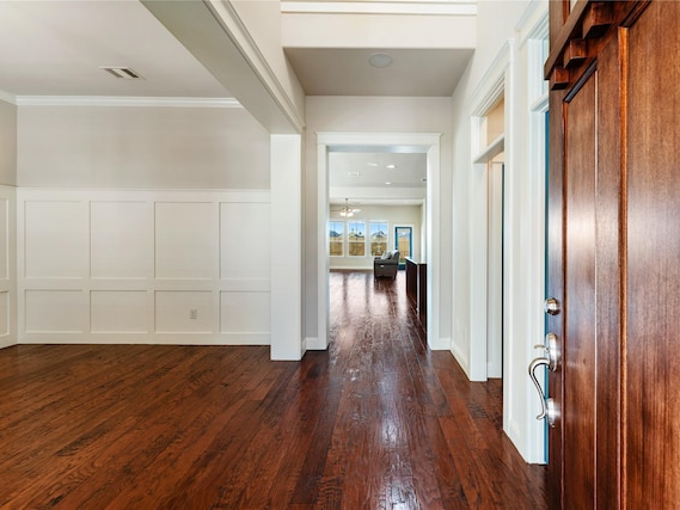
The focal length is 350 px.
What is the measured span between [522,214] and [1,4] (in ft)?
12.7

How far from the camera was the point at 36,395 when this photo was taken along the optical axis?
114 inches

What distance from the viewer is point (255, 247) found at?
4.19m

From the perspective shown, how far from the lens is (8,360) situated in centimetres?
378

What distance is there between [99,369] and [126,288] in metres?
1.09

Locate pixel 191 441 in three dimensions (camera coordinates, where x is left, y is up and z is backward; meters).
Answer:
(0.91, -1.15, -2.18)

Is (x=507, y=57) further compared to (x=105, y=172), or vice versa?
(x=105, y=172)

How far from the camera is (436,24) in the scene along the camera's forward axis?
293 cm

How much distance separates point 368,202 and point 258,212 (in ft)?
28.9

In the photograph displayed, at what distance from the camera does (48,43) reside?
309 centimetres

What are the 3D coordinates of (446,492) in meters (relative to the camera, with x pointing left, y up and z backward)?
(-0.52, -1.15, -1.67)

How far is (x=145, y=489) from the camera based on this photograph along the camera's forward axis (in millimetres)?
1779

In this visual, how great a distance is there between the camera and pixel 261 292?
13.7 ft

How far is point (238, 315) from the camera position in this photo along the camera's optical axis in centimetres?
420

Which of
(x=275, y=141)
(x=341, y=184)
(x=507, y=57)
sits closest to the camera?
(x=507, y=57)

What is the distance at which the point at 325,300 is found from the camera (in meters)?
3.90

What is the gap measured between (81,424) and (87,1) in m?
2.96

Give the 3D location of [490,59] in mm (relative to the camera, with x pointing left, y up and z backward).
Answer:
(-1102, 1429, -2495)

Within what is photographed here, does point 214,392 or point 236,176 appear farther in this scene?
point 236,176

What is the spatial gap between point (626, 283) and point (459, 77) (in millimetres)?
3432

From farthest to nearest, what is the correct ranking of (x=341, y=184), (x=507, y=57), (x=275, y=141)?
(x=341, y=184)
(x=275, y=141)
(x=507, y=57)

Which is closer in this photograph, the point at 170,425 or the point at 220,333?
the point at 170,425

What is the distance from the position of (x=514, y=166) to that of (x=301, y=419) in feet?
7.03
